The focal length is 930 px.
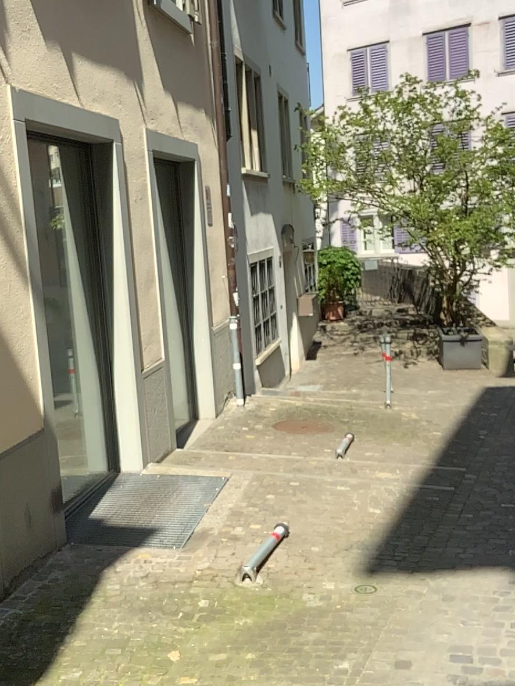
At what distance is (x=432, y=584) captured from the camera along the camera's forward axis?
4.63 metres

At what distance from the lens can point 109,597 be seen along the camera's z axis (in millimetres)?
4694

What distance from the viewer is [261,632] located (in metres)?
4.12

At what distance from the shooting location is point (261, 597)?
4560 millimetres
